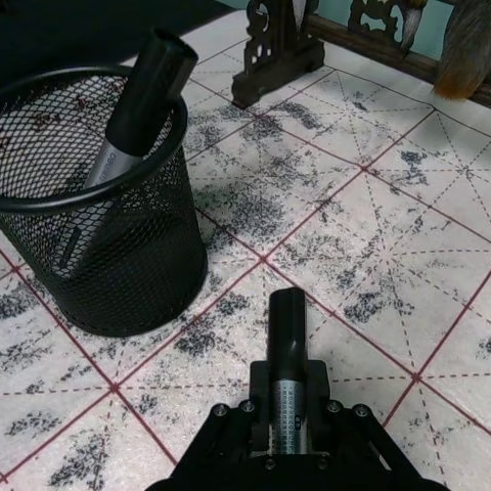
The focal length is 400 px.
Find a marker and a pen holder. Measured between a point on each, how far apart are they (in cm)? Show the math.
Marker: at (288, 349), depth: about 16.2 cm
Pen holder: at (119, 266), depth: about 16.7 cm
Difference in the image plane: about 7.8 cm
Depth difference = 16.7 - 16.2 = 0.5 cm
Straight-line distance = sqrt(difference in the image plane^2 + depth difference^2) = sqrt(7.8^2 + 0.5^2) = 7.8 cm
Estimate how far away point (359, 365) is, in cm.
19.3
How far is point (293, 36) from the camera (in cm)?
31.3
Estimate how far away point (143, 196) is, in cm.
14.9
